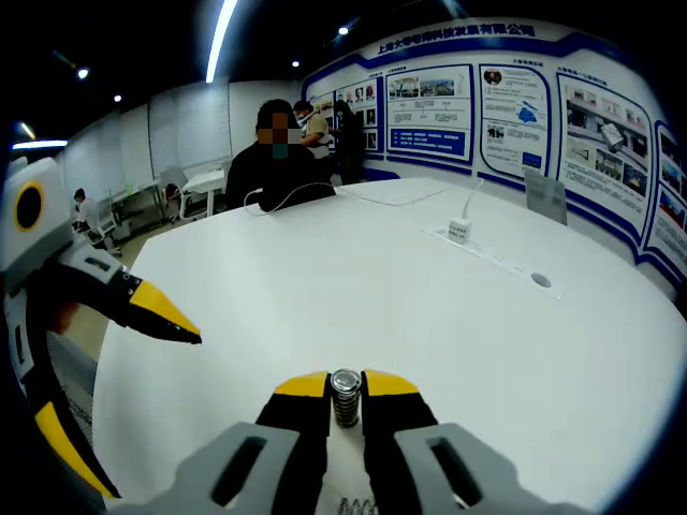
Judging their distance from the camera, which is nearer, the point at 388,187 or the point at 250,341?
the point at 250,341

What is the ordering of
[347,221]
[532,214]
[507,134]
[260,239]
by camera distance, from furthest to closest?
[507,134] > [532,214] > [347,221] > [260,239]

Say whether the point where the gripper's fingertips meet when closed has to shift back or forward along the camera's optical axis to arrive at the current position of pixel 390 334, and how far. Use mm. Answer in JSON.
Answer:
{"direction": "forward", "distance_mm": 76}

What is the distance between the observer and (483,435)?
10.4 cm

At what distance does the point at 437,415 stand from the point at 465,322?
111 mm

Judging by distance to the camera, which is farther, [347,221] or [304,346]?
[347,221]

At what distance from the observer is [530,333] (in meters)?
0.180

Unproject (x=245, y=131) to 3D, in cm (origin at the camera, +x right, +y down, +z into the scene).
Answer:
(-200.8, -263.3, 353.5)

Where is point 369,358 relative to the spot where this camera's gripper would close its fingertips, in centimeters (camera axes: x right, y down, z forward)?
(1.5, 1.7, 5.3)

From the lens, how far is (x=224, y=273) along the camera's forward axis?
0.300 metres

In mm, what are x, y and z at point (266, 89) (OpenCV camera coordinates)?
(-1642, -3575, 3333)

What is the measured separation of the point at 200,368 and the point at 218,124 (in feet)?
15.412

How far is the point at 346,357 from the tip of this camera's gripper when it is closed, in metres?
0.057

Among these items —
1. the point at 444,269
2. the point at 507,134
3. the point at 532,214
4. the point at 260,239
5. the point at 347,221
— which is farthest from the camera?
the point at 507,134

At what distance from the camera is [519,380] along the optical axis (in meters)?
0.137

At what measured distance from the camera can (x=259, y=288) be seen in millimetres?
267

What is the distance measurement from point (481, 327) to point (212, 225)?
1.918 feet

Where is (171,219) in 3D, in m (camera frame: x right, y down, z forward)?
(-3.290, -0.858, 3.203)

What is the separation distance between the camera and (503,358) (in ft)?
0.525

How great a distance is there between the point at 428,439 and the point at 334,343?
152 mm

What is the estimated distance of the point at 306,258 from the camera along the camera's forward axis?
33.2cm

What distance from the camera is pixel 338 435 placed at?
12.0cm

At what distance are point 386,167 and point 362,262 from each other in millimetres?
2815

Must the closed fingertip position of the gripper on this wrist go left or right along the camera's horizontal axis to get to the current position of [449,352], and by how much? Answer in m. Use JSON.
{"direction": "right", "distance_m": 0.087}

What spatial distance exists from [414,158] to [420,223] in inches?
90.71

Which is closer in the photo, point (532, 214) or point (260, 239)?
point (260, 239)

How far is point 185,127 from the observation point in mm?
2773
